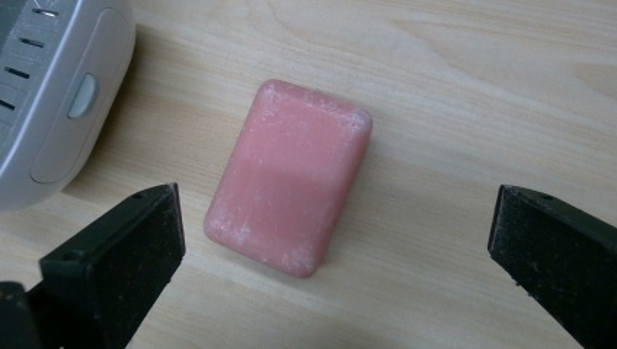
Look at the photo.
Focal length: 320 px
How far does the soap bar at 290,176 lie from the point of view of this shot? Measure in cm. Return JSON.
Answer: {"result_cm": 13.1}
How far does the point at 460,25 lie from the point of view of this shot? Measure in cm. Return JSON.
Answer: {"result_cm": 15.7}
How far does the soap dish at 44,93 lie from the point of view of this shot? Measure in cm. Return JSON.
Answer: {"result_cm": 12.1}
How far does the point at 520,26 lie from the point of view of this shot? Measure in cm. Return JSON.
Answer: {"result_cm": 15.3}
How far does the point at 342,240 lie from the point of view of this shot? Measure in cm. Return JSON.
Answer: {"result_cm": 15.3}
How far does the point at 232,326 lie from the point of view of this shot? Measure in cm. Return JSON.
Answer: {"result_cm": 15.6}
